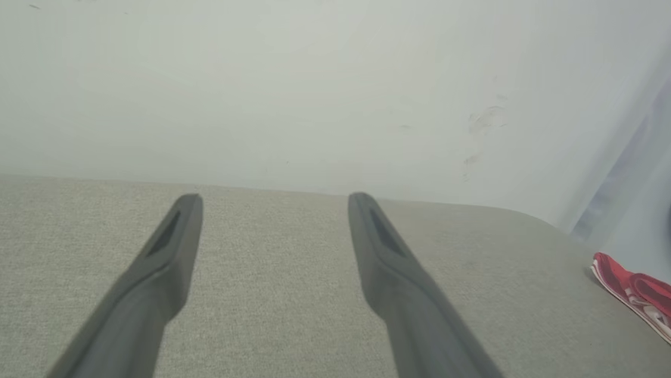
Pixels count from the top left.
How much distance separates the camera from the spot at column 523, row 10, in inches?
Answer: 28.9 inches
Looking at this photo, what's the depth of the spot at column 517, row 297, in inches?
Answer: 16.4 inches
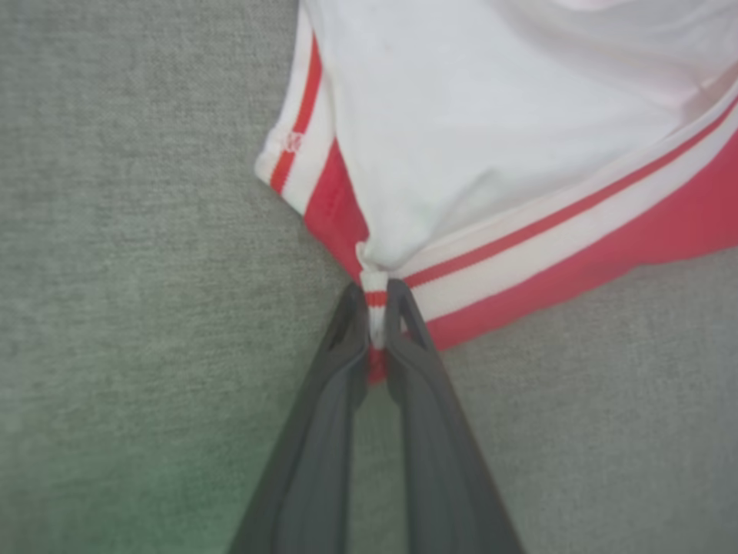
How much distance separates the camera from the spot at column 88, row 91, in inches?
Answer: 3.6 inches
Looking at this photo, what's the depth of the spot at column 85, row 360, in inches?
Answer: 3.5 inches
